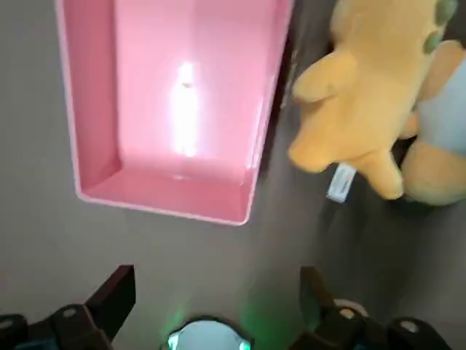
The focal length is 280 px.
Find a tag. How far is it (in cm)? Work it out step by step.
Pixel: (340, 185)
Edges: (334, 201), (348, 165)
Size in the image = √((348 − 334)² + (201 − 165)²) = 39 px
Physical size ≈ 4.7 cm
Depth = focal length × physical size / size in the image = 280 × 4.7 / 39 = 33.7 cm
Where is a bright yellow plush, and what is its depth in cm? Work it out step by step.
Pixel: (357, 95)
Edges: (310, 67), (415, 97)
Size in the image = √((415 − 310)² + (97 − 67)²) = 109 px
Physical size ≈ 12.4 cm
Depth = focal length × physical size / size in the image = 280 × 12.4 / 109 = 31.9 cm
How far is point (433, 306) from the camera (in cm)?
57.1
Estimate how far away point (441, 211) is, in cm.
48.0
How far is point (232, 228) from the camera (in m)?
0.521
